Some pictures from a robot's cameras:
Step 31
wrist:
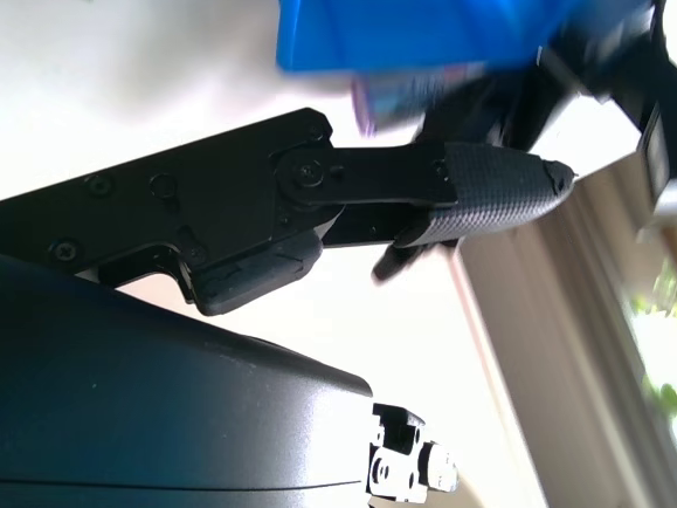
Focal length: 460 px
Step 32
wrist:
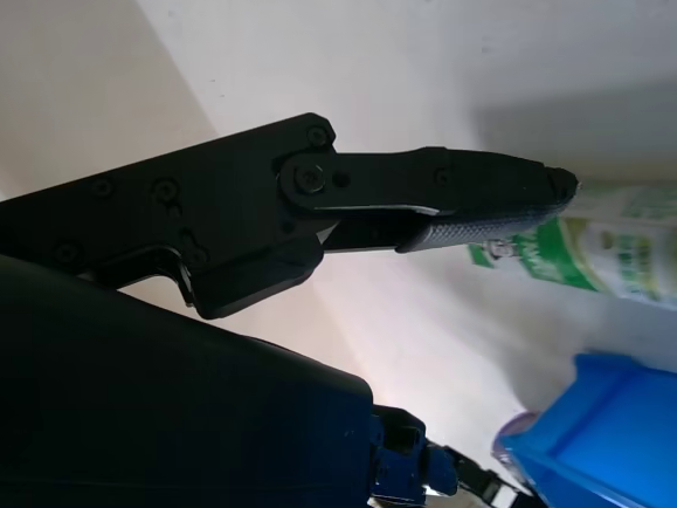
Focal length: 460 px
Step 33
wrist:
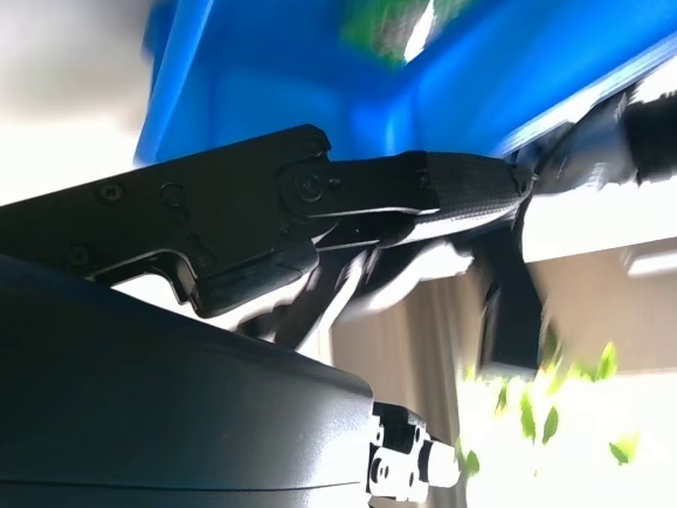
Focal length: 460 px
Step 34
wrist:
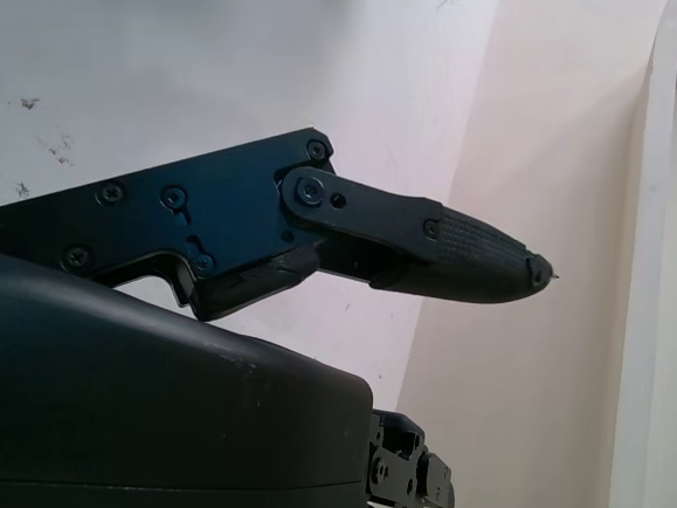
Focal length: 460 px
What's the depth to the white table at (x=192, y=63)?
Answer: 0.226 m
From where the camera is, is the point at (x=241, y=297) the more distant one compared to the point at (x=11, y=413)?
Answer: yes
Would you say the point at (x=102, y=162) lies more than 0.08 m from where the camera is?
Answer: yes
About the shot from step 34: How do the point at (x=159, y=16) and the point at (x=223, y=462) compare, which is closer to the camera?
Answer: the point at (x=223, y=462)
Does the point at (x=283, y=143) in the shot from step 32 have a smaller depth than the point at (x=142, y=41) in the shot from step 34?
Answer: yes
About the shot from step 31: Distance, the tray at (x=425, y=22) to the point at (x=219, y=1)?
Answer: 0.131 m
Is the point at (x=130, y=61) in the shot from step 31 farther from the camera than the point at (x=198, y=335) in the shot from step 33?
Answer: yes
